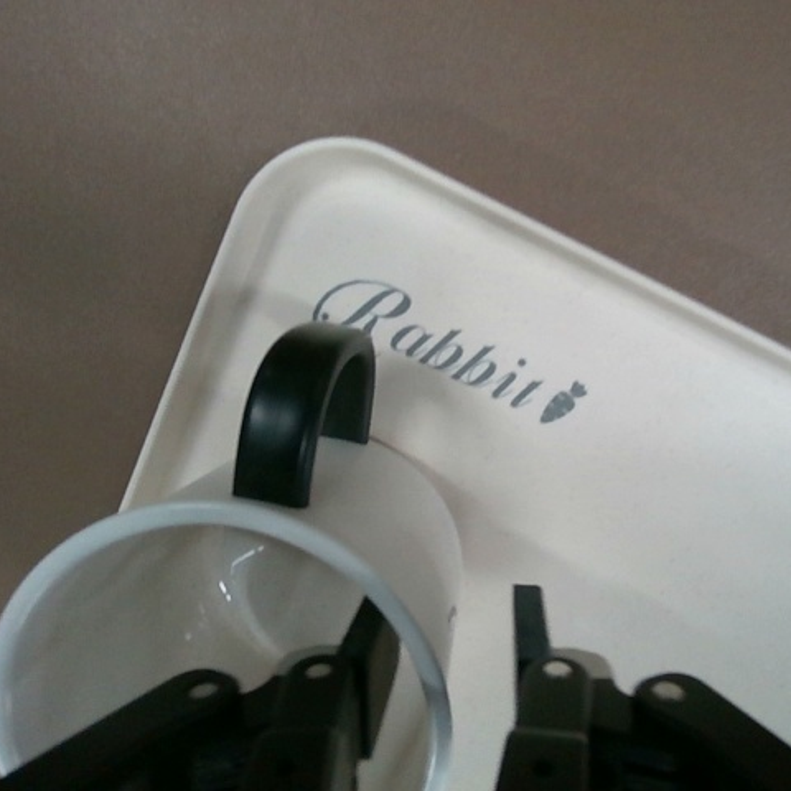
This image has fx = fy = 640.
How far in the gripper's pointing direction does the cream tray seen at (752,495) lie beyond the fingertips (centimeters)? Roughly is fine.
4 cm
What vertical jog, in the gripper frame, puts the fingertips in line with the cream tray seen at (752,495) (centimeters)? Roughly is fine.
3 cm up
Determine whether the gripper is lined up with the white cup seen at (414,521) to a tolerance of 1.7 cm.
no
